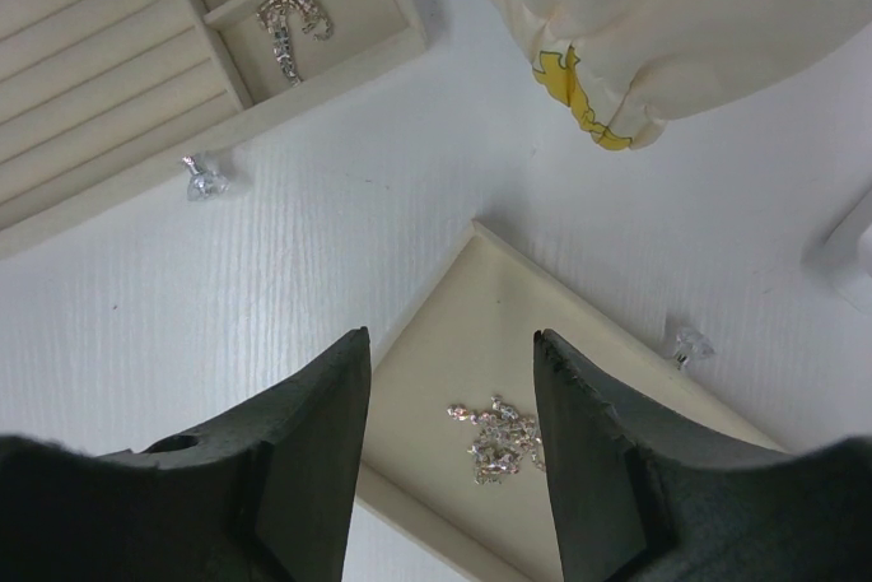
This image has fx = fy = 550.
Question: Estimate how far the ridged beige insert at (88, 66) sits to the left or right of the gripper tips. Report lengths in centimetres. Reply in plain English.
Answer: The lateral offset of the ridged beige insert at (88, 66) from the gripper fingertips is 15.6 centimetres left.

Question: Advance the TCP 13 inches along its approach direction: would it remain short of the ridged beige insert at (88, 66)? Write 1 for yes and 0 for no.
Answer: 0

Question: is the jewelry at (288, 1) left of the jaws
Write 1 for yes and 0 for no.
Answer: 1

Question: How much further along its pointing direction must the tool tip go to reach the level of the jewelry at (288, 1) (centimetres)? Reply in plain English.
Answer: The approach-axis offset between the TCP and the jewelry at (288, 1) is 16.0 centimetres.

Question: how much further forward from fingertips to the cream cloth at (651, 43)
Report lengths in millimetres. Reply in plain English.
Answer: For the fingertips to be even with the cream cloth at (651, 43), the arm must advance 11 millimetres.

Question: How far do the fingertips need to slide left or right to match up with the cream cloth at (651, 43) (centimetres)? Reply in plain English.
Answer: Measured sideways from the fingers, the position of the cream cloth at (651, 43) is 3.6 centimetres right.

